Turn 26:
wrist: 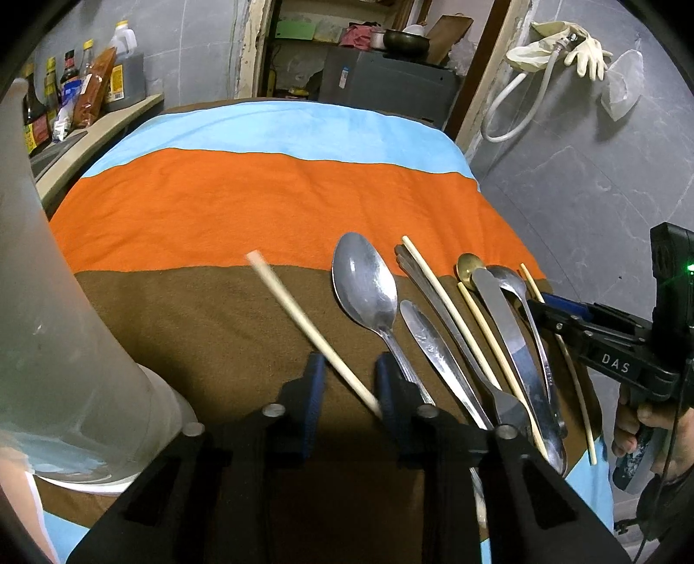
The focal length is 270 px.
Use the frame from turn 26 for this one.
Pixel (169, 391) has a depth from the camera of 8.3 centimeters.
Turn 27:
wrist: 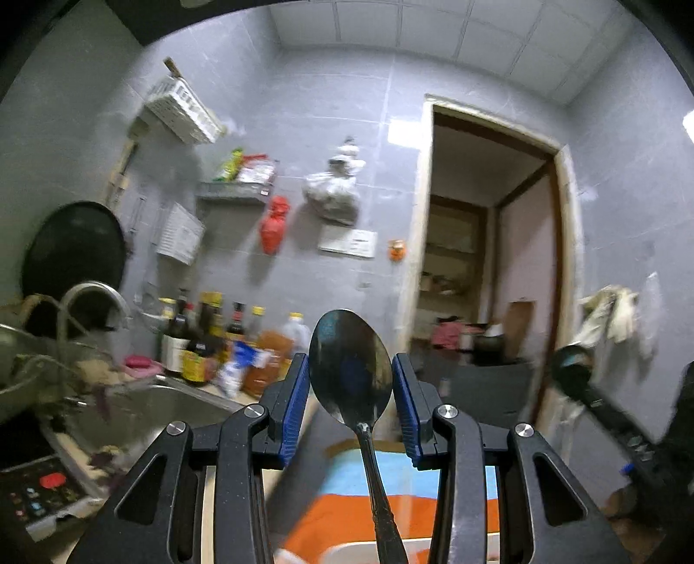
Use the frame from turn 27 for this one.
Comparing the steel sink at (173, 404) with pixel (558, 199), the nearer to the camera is the steel sink at (173, 404).
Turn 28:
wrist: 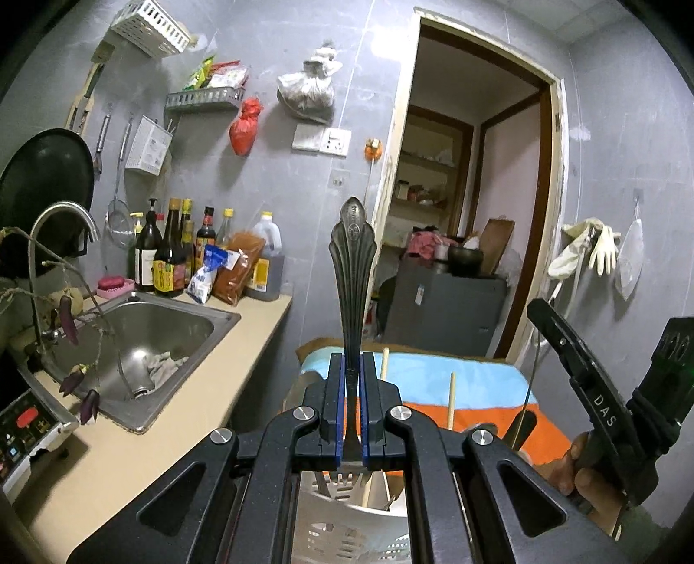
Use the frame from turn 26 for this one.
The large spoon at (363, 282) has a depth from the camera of 14.0 centimeters.
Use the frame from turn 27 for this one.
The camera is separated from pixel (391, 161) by 86.9 centimeters.
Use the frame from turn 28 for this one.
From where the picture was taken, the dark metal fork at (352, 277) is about 11.2 centimeters away.
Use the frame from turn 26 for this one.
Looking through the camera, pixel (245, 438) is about 6.4 centimeters away.
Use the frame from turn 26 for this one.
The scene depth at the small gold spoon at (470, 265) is 17.9 centimeters.
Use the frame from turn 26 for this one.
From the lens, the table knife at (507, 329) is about 15.5 centimeters away.
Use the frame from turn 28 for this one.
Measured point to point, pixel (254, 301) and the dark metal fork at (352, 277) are 67.2 centimeters apart.
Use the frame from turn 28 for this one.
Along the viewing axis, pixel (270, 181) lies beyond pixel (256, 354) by 27.8 centimeters.
